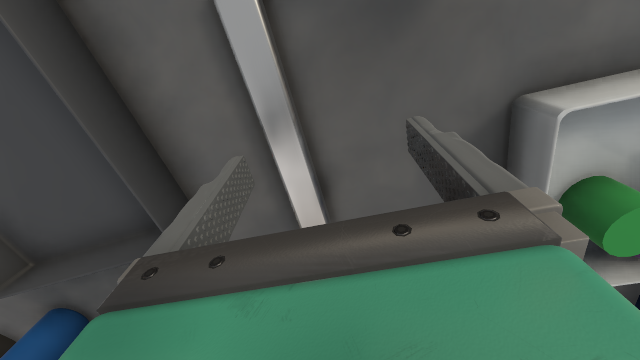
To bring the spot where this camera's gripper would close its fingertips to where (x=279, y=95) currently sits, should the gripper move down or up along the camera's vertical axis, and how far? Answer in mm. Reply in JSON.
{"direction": "up", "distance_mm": 45}

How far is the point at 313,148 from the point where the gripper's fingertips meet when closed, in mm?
56

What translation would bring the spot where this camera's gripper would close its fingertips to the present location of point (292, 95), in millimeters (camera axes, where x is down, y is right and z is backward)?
(-51, -26, -34)

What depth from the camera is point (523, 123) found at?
0.21 m

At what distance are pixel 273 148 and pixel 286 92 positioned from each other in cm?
4.6

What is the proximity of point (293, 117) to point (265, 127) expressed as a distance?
0.078 ft

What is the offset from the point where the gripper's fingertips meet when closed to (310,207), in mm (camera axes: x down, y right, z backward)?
(43, -13, -62)

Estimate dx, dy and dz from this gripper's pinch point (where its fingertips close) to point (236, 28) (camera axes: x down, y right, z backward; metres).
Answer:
(-0.084, -0.060, 0.003)

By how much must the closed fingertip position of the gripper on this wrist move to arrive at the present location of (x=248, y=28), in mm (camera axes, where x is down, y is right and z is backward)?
(-84, -52, 3)

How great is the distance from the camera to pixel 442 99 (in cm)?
21.8

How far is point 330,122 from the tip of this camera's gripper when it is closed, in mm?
54

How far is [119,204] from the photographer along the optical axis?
26.7 centimetres

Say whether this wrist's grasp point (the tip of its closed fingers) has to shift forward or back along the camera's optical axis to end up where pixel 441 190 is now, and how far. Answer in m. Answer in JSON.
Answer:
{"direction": "back", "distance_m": 0.058}

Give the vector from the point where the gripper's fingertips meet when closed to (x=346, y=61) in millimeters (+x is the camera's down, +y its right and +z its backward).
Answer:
(-73, 17, -21)

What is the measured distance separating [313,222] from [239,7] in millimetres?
179

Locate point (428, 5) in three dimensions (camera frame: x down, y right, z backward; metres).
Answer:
(-0.123, 0.076, -0.189)

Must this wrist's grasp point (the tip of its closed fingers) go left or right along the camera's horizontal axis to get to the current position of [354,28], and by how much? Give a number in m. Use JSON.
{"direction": "right", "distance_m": 0.021}

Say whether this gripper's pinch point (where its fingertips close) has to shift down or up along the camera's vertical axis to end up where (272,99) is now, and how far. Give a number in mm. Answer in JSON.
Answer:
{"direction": "up", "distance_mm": 43}

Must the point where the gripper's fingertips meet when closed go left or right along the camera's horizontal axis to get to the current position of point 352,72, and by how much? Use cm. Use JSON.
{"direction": "right", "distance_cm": 2.2}

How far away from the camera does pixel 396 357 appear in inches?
1.65
